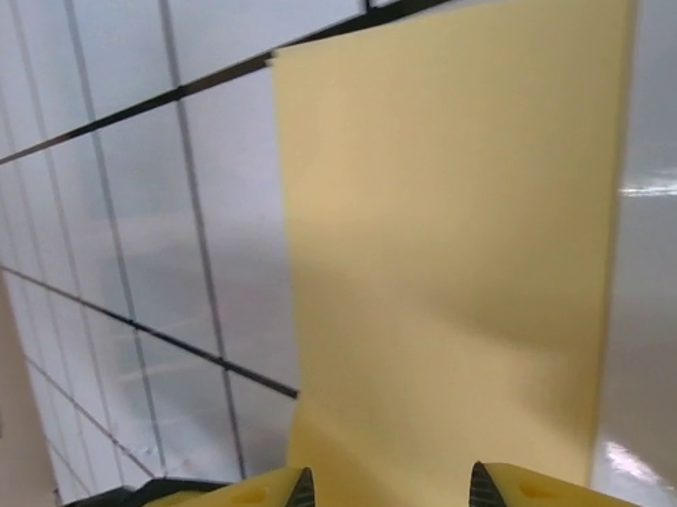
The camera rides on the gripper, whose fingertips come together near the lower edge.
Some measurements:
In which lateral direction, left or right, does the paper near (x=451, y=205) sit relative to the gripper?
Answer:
Right
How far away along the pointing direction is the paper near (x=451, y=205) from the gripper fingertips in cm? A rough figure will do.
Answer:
About 4 centimeters
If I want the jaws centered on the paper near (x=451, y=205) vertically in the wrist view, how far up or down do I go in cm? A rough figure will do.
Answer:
Up: 4 centimeters
